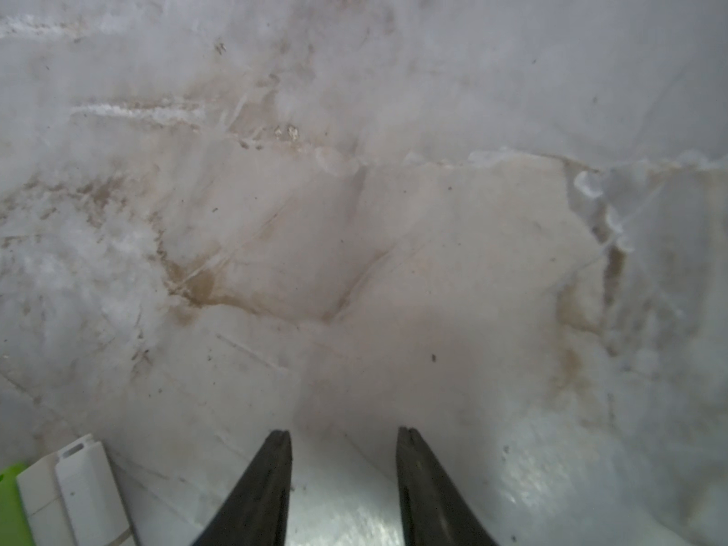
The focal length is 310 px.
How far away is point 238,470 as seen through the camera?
4.26 inches

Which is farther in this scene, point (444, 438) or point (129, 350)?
point (129, 350)

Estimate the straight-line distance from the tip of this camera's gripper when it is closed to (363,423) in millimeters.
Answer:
9

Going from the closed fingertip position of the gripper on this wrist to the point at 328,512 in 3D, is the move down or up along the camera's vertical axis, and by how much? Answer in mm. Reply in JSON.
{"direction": "down", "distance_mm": 24}

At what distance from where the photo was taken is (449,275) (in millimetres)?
99

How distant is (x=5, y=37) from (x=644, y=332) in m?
0.28

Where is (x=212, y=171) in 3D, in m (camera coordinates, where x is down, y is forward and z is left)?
(-0.036, 0.115, 0.059)

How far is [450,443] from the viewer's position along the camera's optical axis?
97 mm

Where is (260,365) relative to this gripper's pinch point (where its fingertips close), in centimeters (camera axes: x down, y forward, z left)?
(-1.9, 1.3, 3.2)

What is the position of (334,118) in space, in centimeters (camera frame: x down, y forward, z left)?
(-5.1, 10.7, 1.1)

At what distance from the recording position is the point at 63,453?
0.11m

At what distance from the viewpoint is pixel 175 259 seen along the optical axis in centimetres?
11.6

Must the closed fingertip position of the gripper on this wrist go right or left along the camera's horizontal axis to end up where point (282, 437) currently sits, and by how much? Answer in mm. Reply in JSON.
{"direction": "left", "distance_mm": 18}

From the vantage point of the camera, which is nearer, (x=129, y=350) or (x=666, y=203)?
(x=666, y=203)

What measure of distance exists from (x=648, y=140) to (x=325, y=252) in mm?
99

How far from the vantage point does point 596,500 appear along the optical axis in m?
0.09

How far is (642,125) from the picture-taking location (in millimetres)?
92

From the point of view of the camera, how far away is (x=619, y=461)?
3.53 inches

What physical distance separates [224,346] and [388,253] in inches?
2.68

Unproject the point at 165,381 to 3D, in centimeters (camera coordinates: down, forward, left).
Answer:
(3.9, 11.5, 7.7)

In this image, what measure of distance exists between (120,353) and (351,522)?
0.11 meters

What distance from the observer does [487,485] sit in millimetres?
95

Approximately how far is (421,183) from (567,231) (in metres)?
0.04

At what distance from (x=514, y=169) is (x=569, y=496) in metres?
0.09
